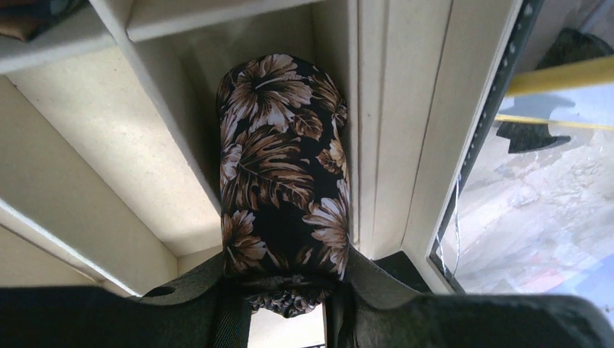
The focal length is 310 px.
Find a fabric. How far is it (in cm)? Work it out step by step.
Location: (280, 104)
Edge pixels: (221, 188), (348, 182)
Span in the image = √((348 − 221)² + (188 − 182)²) = 127 px
Actual span ≈ 4.0 cm
Distance = focal length × actual span / span in the image = 310 × 4.0 / 127 = 9.8 cm
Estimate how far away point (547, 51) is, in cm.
17.8
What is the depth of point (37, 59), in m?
0.072
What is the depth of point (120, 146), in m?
0.142
